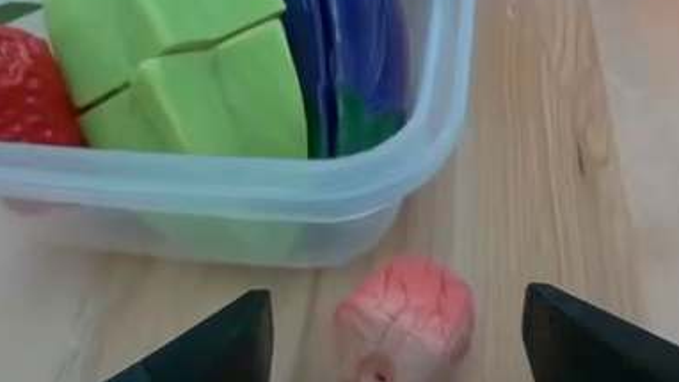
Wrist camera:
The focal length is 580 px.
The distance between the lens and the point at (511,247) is 14.1 cm.
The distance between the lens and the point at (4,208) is 15.8 cm.
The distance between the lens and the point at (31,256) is 14.8 cm.
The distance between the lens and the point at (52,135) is 11.6 cm.
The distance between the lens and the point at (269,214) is 9.3 cm.
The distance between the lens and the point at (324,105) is 13.5 cm.
